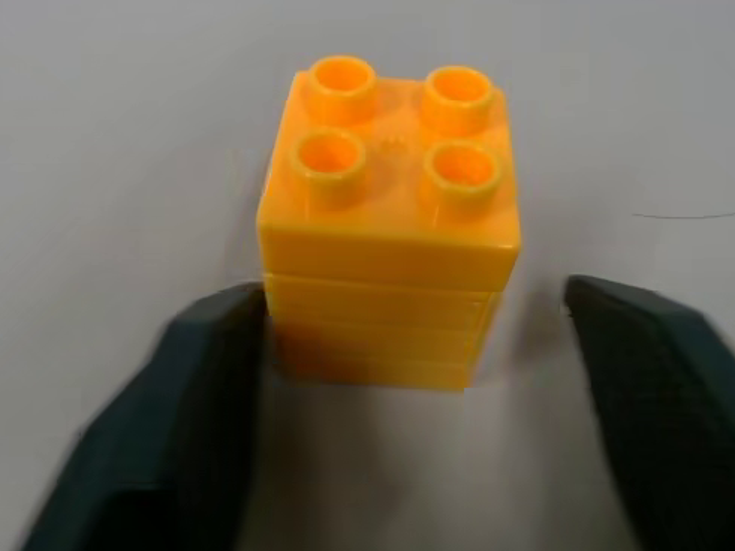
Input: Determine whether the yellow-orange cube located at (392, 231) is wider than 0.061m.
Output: No.
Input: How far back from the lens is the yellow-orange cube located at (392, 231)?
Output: It's 0.074m away.
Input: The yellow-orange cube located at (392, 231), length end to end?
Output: I make the yellow-orange cube located at (392, 231) about 0.047m.
